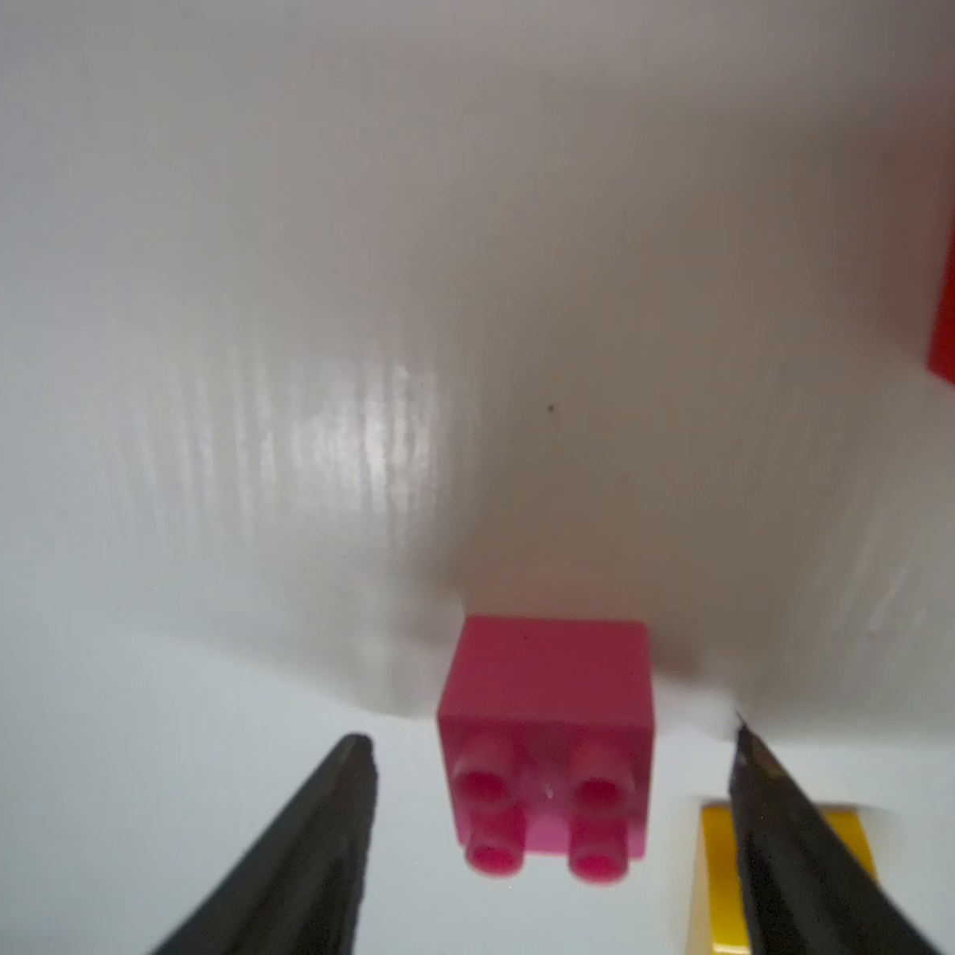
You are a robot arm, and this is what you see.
check: width of the pink brick < 0.06 metres? (yes/no) -> Yes
If I'm looking through this camera, how far away is the pink brick? (Unit: meters) Just the number. -> 0.084
